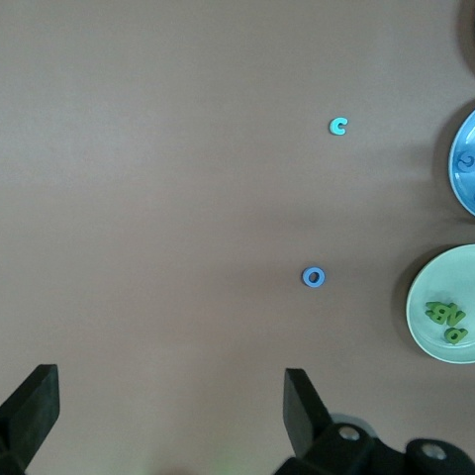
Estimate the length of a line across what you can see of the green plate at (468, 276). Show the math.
True size ≈ 19.3 cm
Opposite edges: (458, 247), (458, 362)
Size in the image = 362 - 247 = 115 px
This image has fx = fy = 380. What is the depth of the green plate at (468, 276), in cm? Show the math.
Distance = focal length · true size / size in the image = 380 · 19.3 / 115 = 63.8 cm
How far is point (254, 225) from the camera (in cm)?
60.5
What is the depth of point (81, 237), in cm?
61.0
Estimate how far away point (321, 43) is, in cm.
55.5
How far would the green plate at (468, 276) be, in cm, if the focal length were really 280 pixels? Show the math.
Distance = focal length · true size / size in the image = 280 · 19.3 / 115 = 47.0 cm
